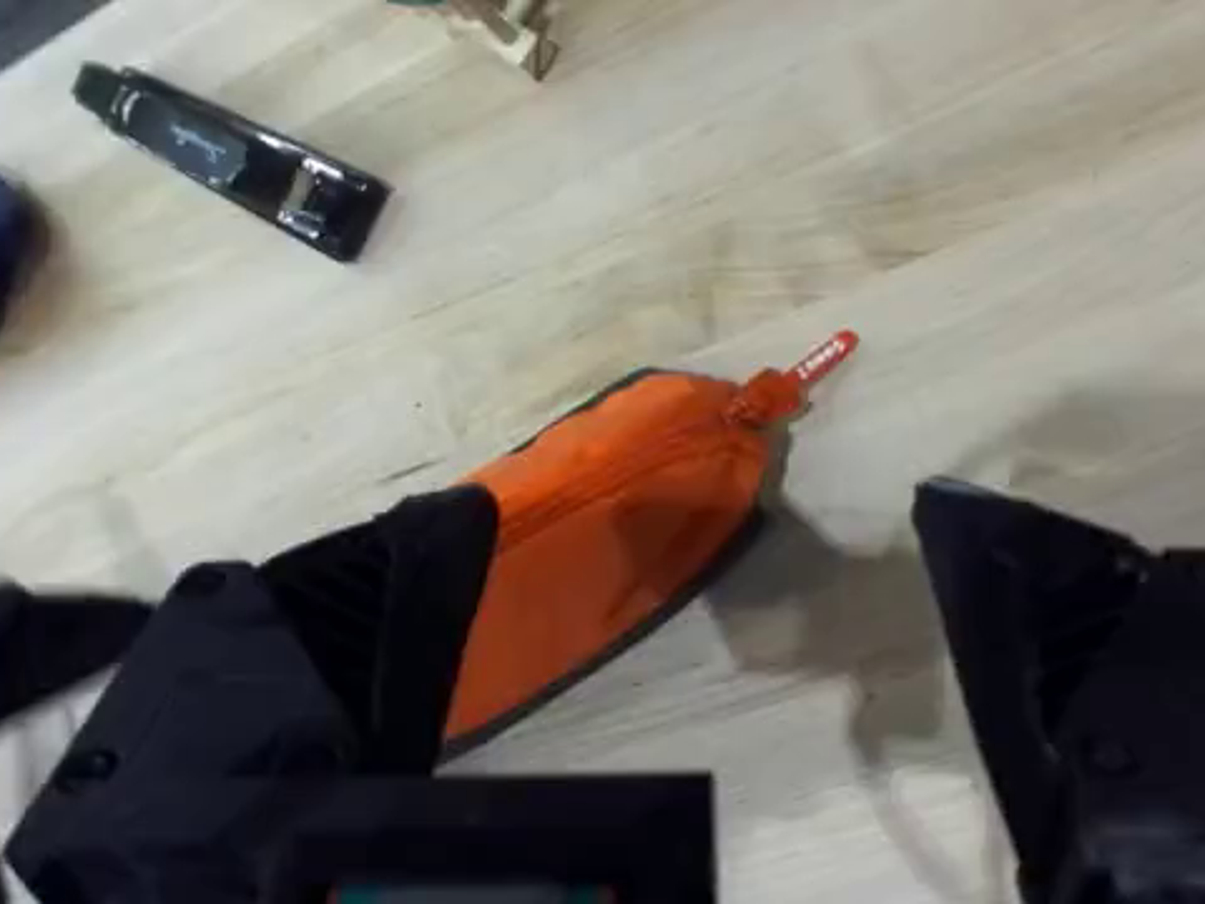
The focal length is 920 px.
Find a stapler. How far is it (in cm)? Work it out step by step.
Location: (224, 156)
Opposite edges: (207, 187), (243, 115)
Size in pixels = √((243 − 207)² + (187 − 115)²) = 80 px
Physical size ≈ 3.4 cm
Depth = focal length × physical size ÷ size in pixels = 920 × 3.4 ÷ 80 = 39.1 cm
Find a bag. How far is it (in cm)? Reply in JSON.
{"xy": [601, 541], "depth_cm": 29.5}
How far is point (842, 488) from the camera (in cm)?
33.5
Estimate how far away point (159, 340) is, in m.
0.457
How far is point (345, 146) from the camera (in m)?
0.434
